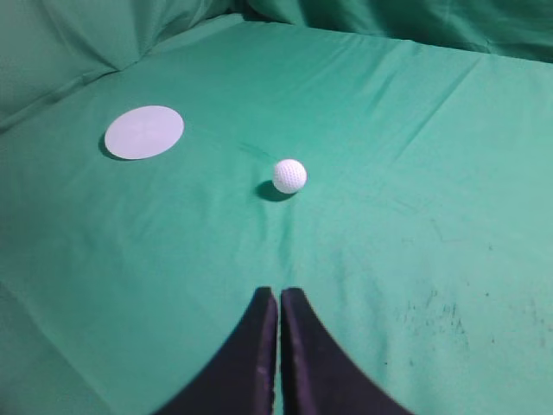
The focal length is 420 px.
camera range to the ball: 48.7 cm
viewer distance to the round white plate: 66.3 cm
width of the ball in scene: 4.0 cm
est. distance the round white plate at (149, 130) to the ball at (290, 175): 28.9 cm
